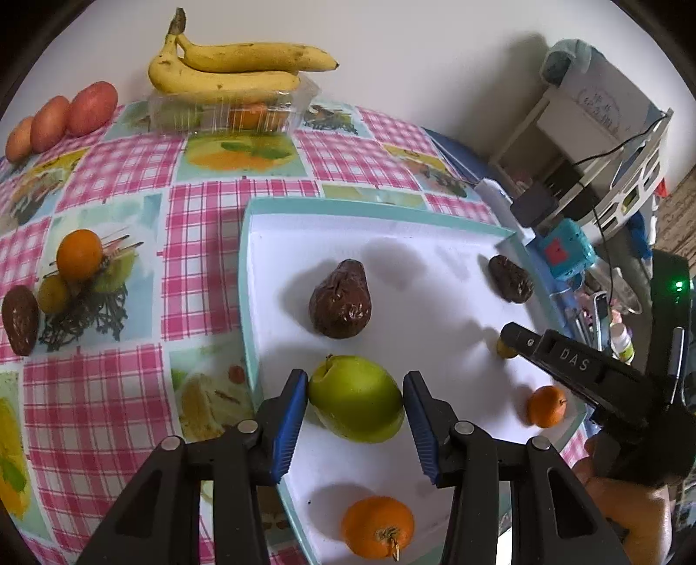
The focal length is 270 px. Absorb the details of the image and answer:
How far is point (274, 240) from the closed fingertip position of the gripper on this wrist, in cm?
9.8

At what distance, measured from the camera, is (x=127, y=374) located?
0.10 metres

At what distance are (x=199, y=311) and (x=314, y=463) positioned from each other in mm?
101

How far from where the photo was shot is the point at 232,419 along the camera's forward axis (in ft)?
0.37

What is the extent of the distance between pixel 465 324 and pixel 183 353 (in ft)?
0.64

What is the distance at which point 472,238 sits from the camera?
24.8 centimetres

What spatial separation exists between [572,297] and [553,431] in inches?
10.91

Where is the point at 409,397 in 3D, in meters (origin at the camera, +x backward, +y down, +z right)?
(-0.102, 0.037, 0.023)

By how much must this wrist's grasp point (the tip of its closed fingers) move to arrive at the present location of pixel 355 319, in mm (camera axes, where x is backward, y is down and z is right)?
(-2, -28, 2)

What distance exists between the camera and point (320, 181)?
0.678 feet

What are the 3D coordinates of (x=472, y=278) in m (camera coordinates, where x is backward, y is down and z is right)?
(-0.227, -0.025, 0.110)

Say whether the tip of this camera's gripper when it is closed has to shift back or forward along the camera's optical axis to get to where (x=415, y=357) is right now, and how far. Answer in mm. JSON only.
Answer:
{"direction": "forward", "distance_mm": 34}

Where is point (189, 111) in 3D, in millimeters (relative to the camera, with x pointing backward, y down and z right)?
(-164, -181, -151)

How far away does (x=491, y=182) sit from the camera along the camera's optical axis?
0.33 m

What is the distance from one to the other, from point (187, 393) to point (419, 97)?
0.53 meters

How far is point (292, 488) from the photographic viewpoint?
0.10 metres

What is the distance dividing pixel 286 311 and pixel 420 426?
9.5 centimetres

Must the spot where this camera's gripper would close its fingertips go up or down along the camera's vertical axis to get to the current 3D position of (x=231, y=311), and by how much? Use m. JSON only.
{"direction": "up", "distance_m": 0.031}

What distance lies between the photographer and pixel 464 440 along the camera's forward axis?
0.07m

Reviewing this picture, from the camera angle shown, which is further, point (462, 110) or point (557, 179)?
point (557, 179)

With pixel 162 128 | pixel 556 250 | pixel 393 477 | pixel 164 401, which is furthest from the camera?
pixel 556 250

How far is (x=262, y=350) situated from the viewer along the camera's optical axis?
0.13 m

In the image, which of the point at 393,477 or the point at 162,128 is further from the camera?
the point at 162,128

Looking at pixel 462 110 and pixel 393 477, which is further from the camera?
pixel 462 110

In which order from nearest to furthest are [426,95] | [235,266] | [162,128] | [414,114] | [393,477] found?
[393,477] < [235,266] < [162,128] < [426,95] < [414,114]

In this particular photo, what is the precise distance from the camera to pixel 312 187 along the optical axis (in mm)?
199

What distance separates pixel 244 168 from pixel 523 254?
0.967ft
